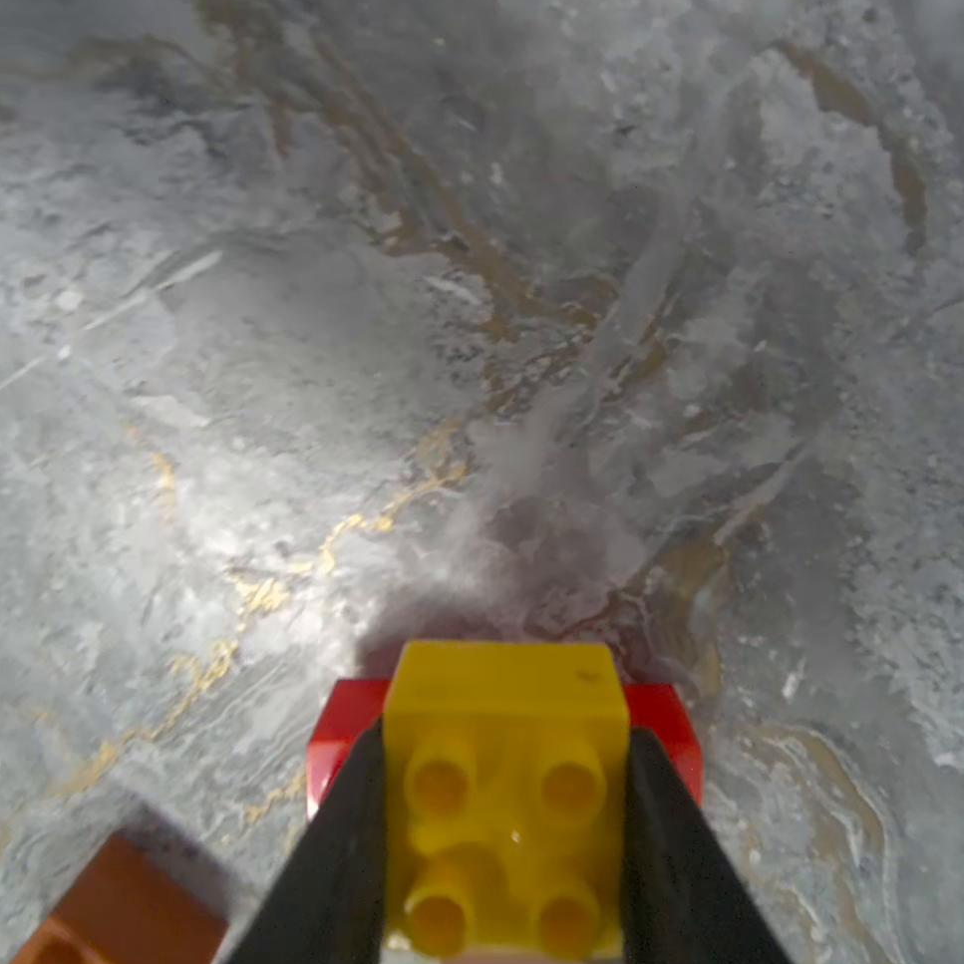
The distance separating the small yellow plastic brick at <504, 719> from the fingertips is 0.6 inches.
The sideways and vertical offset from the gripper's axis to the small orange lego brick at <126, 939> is 2.9 inches left and 2.3 inches down.
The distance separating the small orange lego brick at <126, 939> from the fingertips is 3.7 inches.
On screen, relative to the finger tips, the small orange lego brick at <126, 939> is lower.
